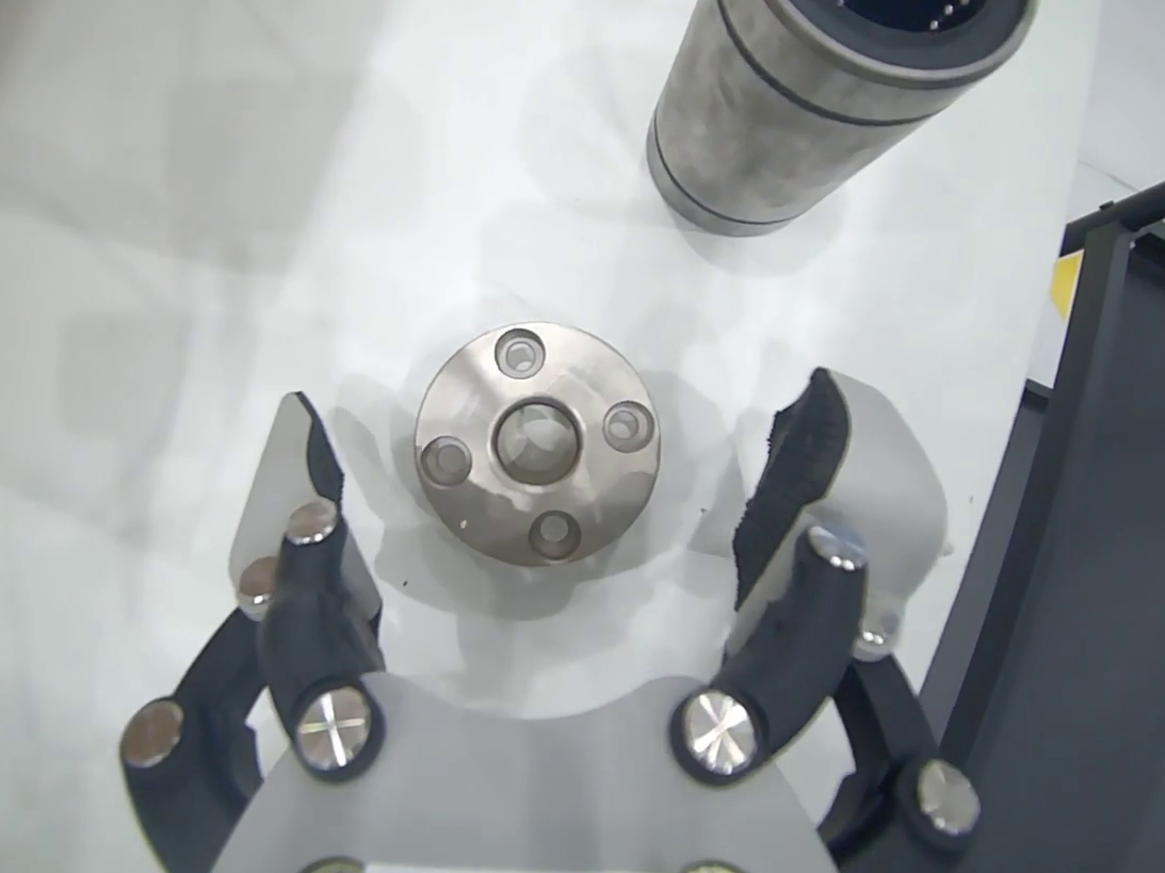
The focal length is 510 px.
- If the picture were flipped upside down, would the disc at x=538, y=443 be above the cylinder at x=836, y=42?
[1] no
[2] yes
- 2
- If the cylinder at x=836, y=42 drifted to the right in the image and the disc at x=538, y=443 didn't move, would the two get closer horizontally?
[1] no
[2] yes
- 1
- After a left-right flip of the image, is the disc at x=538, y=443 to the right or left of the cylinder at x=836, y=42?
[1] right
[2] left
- 1
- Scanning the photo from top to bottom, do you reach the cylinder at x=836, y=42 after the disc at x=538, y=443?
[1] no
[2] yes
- 1
